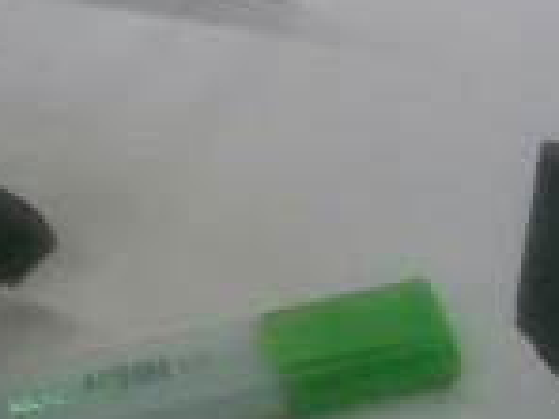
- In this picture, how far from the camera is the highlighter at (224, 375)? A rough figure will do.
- It's 18cm away.
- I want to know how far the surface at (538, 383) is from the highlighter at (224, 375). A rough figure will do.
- About 7cm apart.
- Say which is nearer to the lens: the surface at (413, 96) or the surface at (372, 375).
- The surface at (372, 375) is the nearer one.
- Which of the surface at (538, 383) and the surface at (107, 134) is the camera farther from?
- I think the surface at (107, 134).
